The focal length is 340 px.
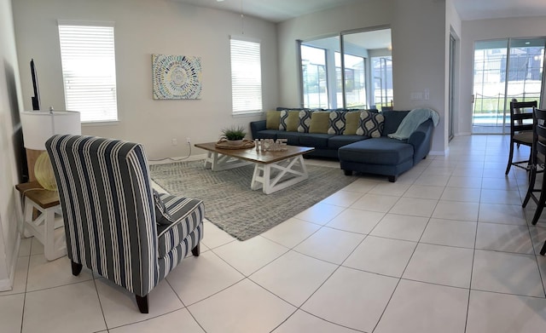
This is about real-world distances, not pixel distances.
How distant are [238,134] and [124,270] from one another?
332cm

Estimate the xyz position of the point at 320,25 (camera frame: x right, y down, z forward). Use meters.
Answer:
(0.92, -2.77, 6.68)

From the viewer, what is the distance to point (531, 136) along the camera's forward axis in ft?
12.9

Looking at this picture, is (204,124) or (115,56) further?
(204,124)

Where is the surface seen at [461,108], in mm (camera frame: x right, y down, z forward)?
(4532, -1391, 8203)

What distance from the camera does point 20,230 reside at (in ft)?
9.12

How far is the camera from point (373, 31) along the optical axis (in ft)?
20.0

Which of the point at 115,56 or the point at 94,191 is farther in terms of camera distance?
the point at 115,56

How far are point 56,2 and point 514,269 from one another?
5.86m

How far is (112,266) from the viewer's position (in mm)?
1875

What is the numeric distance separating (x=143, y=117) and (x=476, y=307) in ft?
16.9

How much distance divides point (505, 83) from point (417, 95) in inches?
159

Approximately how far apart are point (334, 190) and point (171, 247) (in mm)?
2428

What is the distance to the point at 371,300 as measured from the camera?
1.85 meters

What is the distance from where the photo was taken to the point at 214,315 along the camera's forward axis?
1777mm

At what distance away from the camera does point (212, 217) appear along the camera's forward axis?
3.21 m

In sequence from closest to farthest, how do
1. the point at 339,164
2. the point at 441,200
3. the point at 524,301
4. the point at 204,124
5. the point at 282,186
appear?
the point at 524,301, the point at 441,200, the point at 282,186, the point at 339,164, the point at 204,124

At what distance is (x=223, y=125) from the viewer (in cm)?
662

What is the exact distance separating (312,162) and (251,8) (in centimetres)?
306

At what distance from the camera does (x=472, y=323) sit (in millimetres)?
1621

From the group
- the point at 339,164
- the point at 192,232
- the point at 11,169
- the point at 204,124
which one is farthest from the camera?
the point at 204,124

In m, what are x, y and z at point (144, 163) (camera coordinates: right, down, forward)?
(-0.62, -0.01, 1.64)

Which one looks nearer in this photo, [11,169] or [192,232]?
[192,232]
